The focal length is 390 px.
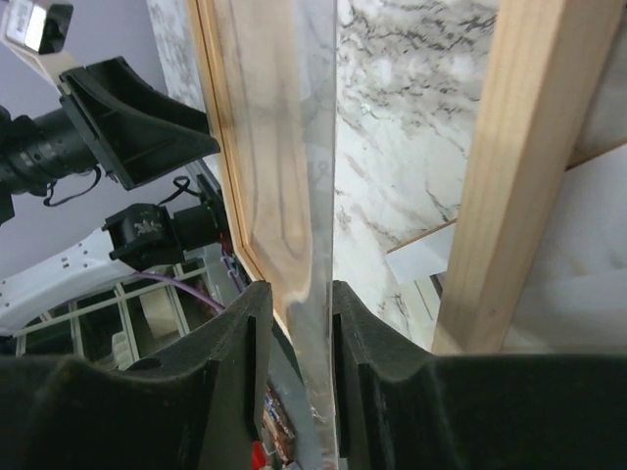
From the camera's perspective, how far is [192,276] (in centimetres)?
294.7

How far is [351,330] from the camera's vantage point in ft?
0.30

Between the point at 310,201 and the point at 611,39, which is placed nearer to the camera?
the point at 611,39

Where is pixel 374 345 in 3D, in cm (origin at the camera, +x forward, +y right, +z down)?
(8.3, 1.3, 2.3)

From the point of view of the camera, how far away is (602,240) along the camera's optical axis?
0.325 feet

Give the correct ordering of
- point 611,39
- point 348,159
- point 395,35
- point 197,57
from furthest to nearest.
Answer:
1. point 197,57
2. point 348,159
3. point 395,35
4. point 611,39

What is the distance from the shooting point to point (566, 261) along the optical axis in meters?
0.11

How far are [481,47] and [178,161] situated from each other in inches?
11.47

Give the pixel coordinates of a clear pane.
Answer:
[315,147]

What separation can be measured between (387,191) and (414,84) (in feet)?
0.17

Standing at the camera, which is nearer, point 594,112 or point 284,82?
point 594,112

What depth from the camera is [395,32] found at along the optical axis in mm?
146

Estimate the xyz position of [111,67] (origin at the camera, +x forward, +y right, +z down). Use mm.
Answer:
(361, -194, -161)

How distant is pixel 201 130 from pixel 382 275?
0.900 feet

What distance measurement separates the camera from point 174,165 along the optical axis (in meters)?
0.35

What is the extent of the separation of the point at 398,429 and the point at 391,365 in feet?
0.09

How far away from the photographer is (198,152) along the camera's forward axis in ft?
1.14

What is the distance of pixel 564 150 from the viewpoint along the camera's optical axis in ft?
0.32
